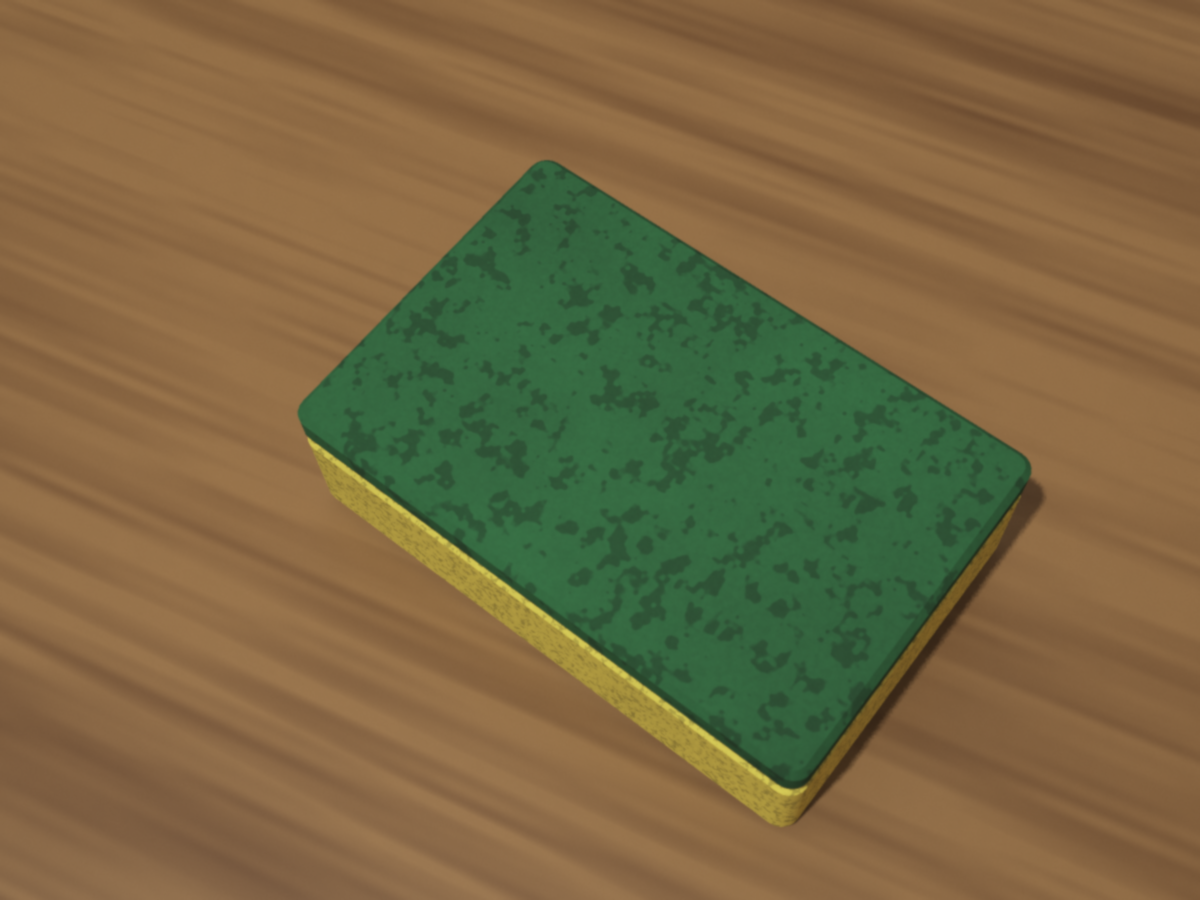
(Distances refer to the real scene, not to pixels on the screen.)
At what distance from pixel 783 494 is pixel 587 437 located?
28 millimetres

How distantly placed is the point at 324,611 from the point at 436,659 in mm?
18

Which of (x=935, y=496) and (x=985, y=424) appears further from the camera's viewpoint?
(x=985, y=424)

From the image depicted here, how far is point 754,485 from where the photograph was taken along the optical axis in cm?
21.2

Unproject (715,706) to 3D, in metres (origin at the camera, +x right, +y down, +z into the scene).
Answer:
(0.014, 0.032, 0.198)

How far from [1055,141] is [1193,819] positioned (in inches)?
4.50

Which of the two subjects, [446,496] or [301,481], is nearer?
[446,496]

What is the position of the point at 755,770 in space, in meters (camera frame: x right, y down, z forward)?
(0.020, 0.041, 0.202)

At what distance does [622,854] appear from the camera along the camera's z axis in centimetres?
21.7

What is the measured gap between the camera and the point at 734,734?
197mm

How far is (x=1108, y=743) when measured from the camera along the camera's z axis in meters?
0.221

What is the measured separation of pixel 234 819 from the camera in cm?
22.1

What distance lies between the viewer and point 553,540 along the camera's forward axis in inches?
8.24

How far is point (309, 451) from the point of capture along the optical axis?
0.808 ft

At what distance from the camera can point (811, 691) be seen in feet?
0.653

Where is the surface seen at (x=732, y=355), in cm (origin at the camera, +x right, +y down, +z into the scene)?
(1.8, -1.3, 22.1)

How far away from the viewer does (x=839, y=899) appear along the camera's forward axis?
0.213 meters

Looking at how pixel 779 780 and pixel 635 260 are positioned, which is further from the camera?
pixel 635 260

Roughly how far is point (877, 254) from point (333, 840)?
125mm

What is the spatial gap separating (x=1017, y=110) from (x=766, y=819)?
0.428 feet

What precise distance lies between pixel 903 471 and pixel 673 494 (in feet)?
0.101
